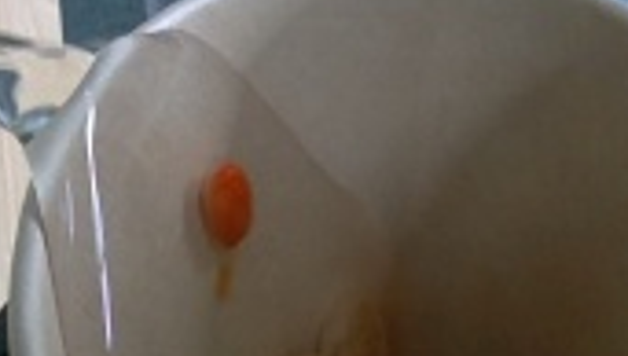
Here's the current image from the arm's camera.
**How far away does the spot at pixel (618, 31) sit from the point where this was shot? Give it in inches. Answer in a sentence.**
From where the picture was taken, the spot at pixel (618, 31) is about 3.5 in away.

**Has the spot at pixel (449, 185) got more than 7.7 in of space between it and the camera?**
no

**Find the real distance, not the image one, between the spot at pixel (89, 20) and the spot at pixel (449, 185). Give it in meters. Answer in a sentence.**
The straight-line distance between the spot at pixel (89, 20) and the spot at pixel (449, 185) is 1.454 m.

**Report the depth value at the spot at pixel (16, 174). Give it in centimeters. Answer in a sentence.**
The distance between the lens and the spot at pixel (16, 174) is 44.7 cm.

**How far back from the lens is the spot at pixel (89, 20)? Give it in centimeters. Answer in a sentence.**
The distance from the camera to the spot at pixel (89, 20) is 147.7 cm.

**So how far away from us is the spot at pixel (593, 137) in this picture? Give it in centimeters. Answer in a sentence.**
The depth of the spot at pixel (593, 137) is 9.5 cm.

